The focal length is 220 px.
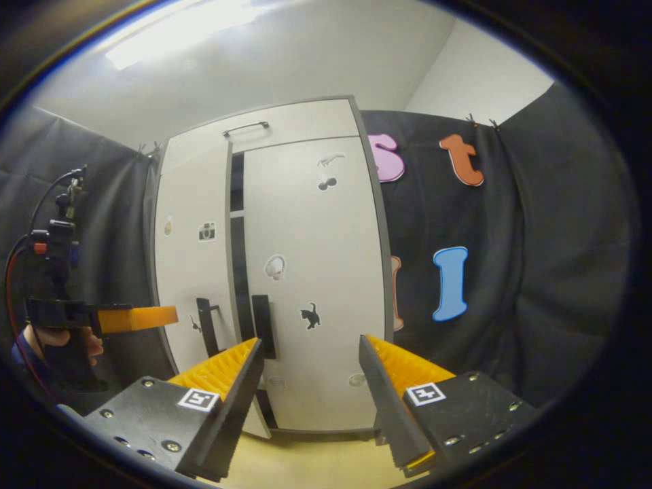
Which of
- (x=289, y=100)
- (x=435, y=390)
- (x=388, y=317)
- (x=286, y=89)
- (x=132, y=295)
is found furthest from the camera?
(x=286, y=89)

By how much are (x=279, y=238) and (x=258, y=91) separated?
71.13 inches

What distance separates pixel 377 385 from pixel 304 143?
0.45 m

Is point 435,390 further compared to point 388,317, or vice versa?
point 388,317

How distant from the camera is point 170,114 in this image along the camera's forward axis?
1209 mm

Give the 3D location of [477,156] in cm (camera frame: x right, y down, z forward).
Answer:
(62.7, -40.5, 67.0)

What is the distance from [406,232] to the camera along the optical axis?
697mm

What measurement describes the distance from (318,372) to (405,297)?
45.2cm

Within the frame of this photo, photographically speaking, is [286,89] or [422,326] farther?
[286,89]

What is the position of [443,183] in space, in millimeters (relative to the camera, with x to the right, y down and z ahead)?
(428, -248, 685)

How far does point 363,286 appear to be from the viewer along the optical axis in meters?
0.36

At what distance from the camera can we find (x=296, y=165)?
0.40 m

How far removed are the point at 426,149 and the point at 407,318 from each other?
0.71 meters

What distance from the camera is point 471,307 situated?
0.67 meters

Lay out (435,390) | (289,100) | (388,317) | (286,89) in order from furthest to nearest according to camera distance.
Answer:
(286,89)
(289,100)
(388,317)
(435,390)

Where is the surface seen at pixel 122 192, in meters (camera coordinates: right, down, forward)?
(-0.846, -0.260, 0.596)

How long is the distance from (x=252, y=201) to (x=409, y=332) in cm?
70.1

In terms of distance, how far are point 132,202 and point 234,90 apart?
1.38 m

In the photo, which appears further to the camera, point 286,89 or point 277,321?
point 286,89

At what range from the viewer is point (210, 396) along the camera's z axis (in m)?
0.06

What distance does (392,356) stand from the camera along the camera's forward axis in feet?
0.37

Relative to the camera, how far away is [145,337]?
0.59 metres

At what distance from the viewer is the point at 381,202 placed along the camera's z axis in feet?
1.24
